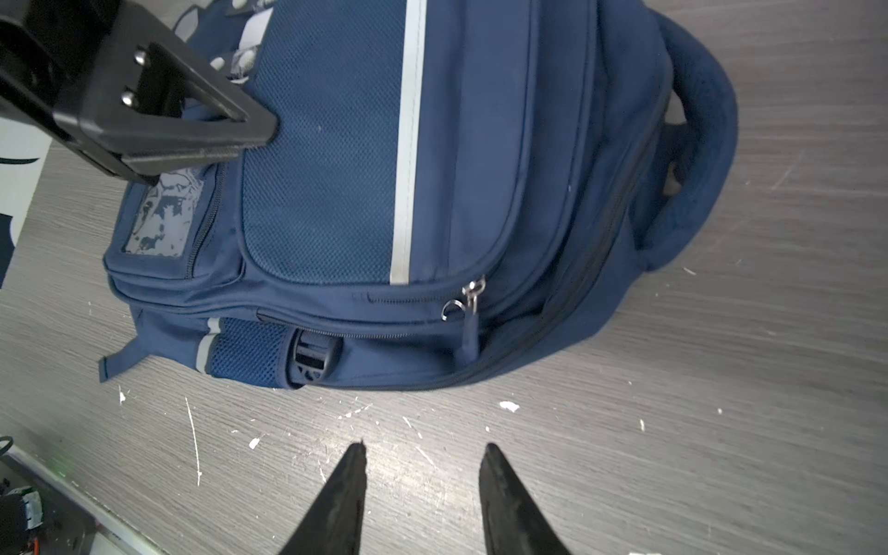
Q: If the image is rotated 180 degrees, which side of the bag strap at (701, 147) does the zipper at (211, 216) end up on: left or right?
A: right
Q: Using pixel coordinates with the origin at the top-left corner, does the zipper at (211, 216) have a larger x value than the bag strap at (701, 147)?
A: no
